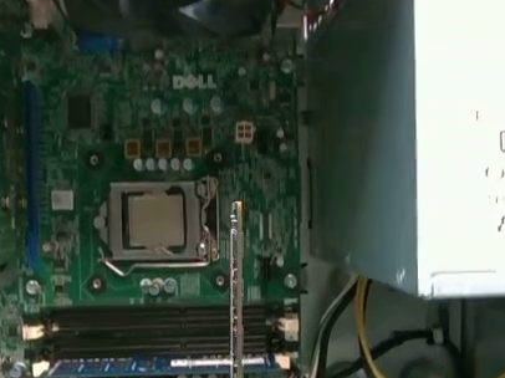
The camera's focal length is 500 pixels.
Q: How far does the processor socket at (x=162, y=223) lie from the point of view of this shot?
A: 29.5 centimeters
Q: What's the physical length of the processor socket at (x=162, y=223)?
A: 7.2 centimeters
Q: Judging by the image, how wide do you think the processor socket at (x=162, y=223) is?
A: 4.7 centimeters
